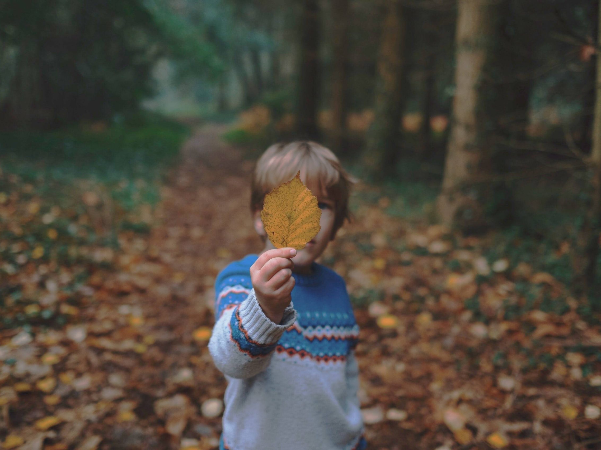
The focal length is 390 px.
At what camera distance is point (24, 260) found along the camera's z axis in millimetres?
3210

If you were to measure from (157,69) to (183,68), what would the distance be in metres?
1.54

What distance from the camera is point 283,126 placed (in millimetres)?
12054

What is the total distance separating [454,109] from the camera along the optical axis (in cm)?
422

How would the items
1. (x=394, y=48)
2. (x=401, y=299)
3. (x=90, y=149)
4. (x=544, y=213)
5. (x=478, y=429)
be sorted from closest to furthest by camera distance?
(x=478, y=429), (x=401, y=299), (x=544, y=213), (x=394, y=48), (x=90, y=149)

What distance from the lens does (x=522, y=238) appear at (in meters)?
3.92

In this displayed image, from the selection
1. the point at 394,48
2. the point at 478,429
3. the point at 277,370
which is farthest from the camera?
the point at 394,48

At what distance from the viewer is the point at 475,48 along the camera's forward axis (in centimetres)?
391

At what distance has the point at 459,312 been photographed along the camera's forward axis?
312cm

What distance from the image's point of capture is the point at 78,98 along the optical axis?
9.35m

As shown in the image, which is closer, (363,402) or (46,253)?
(363,402)

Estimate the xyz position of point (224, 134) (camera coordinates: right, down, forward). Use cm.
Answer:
(-348, -416, 1787)

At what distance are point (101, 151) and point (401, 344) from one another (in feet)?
25.5

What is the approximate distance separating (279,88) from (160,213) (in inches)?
568

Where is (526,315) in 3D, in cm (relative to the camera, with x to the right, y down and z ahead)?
(163, 65, 287)

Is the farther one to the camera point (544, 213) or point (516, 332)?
point (544, 213)

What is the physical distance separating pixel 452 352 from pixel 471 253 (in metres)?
1.37

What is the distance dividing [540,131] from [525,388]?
25.1 feet

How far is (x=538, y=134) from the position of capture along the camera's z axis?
330 inches

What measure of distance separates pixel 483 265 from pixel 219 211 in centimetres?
418

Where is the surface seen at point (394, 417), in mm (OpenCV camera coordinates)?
(553, 1139, 2323)

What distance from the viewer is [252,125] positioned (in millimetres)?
14645

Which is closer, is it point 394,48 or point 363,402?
point 363,402
